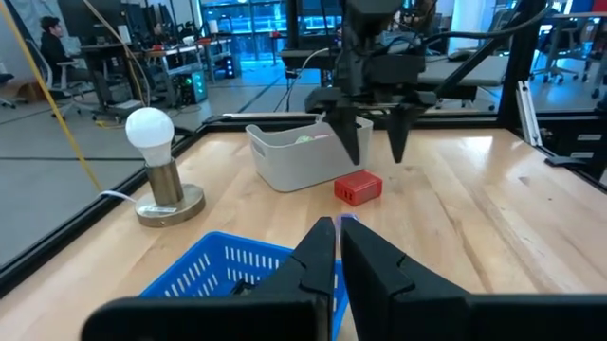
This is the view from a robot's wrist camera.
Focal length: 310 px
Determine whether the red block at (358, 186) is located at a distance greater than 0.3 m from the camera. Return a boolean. True
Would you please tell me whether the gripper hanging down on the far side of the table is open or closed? It is open, with a visible gap between its two fingers.
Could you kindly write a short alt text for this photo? Two robot grippers at a wooden table holding containers and a bulb-shaped lamp, with an office in the background.
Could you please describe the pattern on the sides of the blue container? The sides of the blue container have a pattern of many small openings, like a basket.
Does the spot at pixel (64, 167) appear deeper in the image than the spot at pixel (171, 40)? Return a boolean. False
